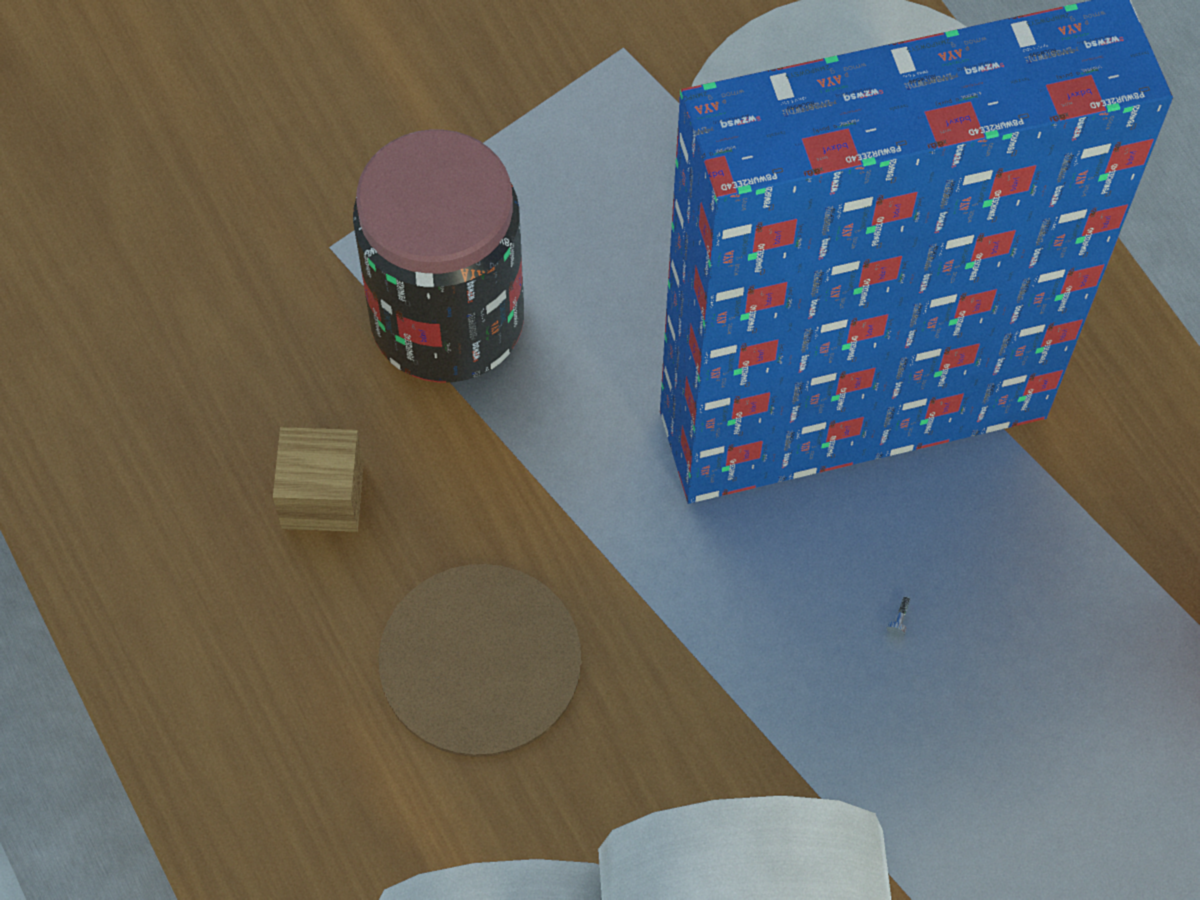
Prompt: Looking at this photo, what's the depth of the jar at (440, 255)?
A: 44 inches
B: 94 inches
Response: A

Prompt: Which of the block at (318, 479) and the box at (896, 240) is the camera farther from?
A: the block
B: the box
Response: A

Prompt: dist the box at (896, 240) to the jar at (440, 255)?
A: 18 inches
B: 9 inches
Response: B

Prompt: Give the depth of the bolt at (899, 619) relative to the camera.
A: 25 inches
B: 14 inches
C: 46 inches
Response: C

